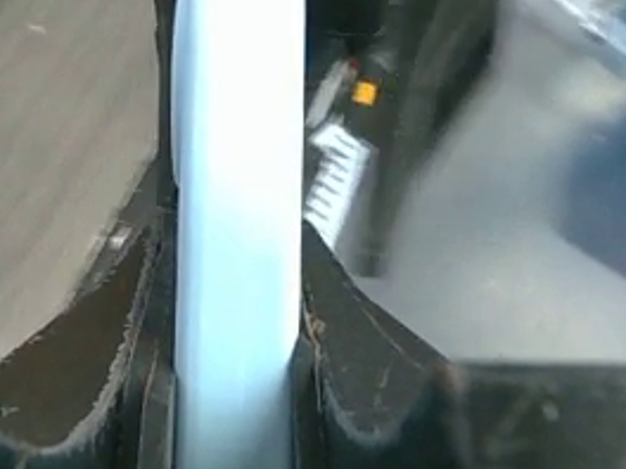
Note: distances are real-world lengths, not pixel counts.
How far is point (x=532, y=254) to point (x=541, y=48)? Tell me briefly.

Roughly 8.1 in.

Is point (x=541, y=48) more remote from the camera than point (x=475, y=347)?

yes

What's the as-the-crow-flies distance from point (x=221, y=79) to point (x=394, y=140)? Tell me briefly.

Close to 3.7 in.

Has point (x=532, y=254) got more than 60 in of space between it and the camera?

no

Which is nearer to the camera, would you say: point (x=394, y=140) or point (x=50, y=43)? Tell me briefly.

point (x=394, y=140)

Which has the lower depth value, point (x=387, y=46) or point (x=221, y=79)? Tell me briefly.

Closer: point (x=221, y=79)

